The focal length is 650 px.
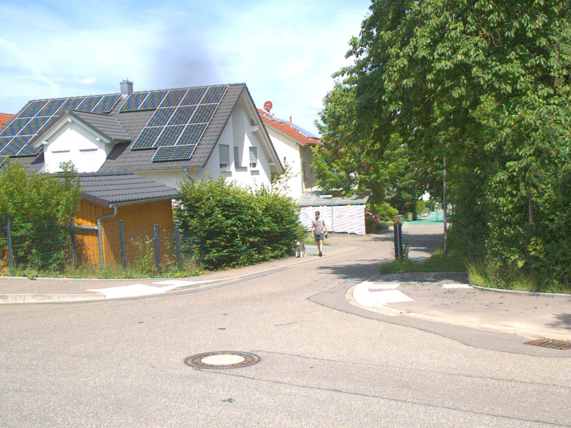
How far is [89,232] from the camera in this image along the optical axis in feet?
49.9

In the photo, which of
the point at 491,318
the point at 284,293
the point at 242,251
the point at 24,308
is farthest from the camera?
the point at 242,251

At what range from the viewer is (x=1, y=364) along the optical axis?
6449 mm

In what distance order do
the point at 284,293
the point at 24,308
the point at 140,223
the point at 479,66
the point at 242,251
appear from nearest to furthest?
1. the point at 24,308
2. the point at 479,66
3. the point at 284,293
4. the point at 140,223
5. the point at 242,251

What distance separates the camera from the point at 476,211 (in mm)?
14211

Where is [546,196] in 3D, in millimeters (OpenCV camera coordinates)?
(4199, -272, 10334)

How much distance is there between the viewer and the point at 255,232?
2247 cm

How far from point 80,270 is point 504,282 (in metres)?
8.51

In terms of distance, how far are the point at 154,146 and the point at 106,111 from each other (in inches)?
211

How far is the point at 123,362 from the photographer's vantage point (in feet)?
21.6

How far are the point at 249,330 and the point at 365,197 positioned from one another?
4062 centimetres

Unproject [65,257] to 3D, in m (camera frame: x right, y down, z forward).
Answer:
(-5.14, 0.96, 15.39)

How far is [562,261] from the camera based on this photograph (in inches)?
404

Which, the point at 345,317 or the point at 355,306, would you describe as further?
the point at 355,306

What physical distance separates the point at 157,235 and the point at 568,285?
1093 cm

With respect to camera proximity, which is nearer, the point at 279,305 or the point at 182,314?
the point at 182,314

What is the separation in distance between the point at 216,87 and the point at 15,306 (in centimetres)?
2379

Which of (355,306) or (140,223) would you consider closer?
(355,306)

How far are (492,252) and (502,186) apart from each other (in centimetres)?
132

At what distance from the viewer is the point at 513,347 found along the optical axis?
273 inches

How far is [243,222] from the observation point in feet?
67.4

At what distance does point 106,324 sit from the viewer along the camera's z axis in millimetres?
8618

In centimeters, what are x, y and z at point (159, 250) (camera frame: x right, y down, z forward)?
(-301, 84, 1566)
